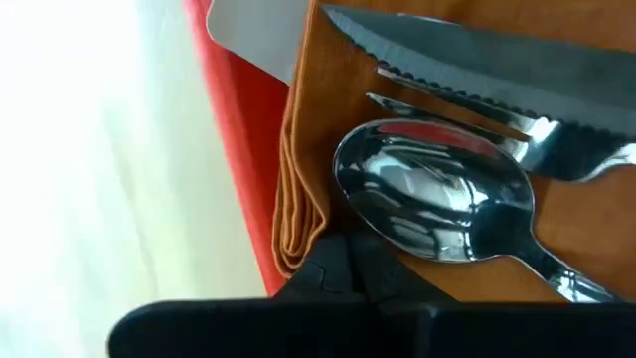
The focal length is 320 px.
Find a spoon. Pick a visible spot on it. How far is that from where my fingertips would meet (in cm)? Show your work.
Where the fingertips would meet: pixel (350, 238), depth ≈ 11.0 cm
Spoon: pixel (436, 203), depth ≈ 9.7 cm
Ahead = object depth - fingertip depth = 9.7 - 11.0 = -1.3 cm
Right of the fingertips ≈ 2.5 cm
Down from the fingertips ≈ -1.3 cm
Distance = √(ahead² + right² + down²) = √((-1.3)² + 2.5² + (-1.3)²) = 3.1 cm
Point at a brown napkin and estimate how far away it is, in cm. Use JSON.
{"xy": [343, 75], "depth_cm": 9.7}
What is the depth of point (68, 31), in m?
0.12
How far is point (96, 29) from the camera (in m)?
0.12
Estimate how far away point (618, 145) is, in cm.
7.8
